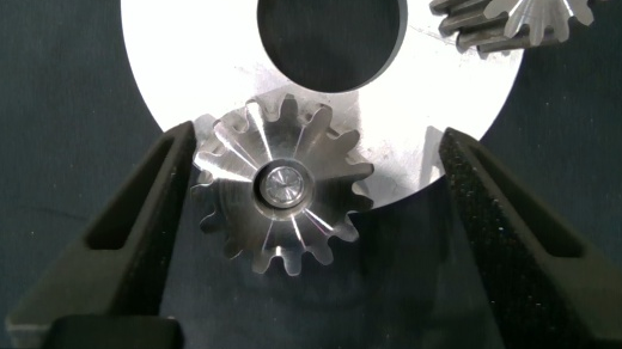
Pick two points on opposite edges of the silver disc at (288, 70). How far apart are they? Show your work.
True size ≈ 13.2 cm
Edge pixels: (133, 70), (517, 70)
Size in the image = 517 − 133 = 384 px
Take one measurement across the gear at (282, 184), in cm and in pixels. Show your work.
True size ≈ 4.4 cm
Edge pixels: (277, 256), (289, 96)
Size in the image = √((289 − 277)² + (256 − 96)²) = 160 px
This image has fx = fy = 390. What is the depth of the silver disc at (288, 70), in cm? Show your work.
Distance = focal length × true size ÷ size in the image = 390 × 13.2 ÷ 384 = 13.4 cm
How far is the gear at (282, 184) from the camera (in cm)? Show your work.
Distance = focal length × true size ÷ size in the image = 390 × 4.4 ÷ 160 = 10.7 cm
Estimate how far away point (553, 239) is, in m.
0.08
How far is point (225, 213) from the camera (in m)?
0.11
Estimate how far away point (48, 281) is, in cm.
7.1
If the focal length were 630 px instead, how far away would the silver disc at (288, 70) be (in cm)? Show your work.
Distance = focal length × true size ÷ size in the image = 630 × 13.2 ÷ 384 = 21.7 cm
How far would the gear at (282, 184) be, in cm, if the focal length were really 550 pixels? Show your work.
Distance = focal length × true size ÷ size in the image = 550 × 4.4 ÷ 160 = 15.1 cm
